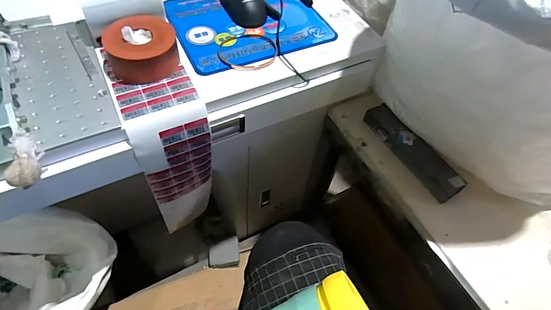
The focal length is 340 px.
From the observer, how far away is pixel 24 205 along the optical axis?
45.6cm

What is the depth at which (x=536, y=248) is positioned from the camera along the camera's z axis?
1.706 feet

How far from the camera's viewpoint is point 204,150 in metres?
0.53

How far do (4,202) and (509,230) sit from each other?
2.373ft

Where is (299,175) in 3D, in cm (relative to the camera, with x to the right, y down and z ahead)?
(6.1, 5.1, 85.0)

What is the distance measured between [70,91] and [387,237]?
67.4 cm

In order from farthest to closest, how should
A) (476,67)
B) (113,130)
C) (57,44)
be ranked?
(57,44) → (113,130) → (476,67)

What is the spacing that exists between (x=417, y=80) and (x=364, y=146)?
15.0cm

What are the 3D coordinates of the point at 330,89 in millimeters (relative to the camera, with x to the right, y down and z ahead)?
(96, -114, 587)

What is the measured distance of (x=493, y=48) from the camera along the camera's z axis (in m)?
0.36

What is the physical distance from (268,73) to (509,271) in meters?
0.47

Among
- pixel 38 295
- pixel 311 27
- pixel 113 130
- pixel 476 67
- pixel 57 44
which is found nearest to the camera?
pixel 476 67

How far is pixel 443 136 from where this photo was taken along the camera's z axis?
514mm

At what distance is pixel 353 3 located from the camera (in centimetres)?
89.4

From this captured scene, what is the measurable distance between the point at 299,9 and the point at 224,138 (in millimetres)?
280

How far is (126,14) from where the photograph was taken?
1.649 feet

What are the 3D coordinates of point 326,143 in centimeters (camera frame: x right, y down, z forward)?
(10.7, -2.3, 70.1)

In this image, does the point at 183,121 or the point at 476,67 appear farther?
the point at 183,121

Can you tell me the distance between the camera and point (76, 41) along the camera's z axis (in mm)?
502

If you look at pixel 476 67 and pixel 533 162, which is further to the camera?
pixel 533 162

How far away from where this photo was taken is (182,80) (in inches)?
19.53

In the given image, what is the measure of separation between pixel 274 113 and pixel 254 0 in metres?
0.20

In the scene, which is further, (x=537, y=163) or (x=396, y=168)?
(x=396, y=168)
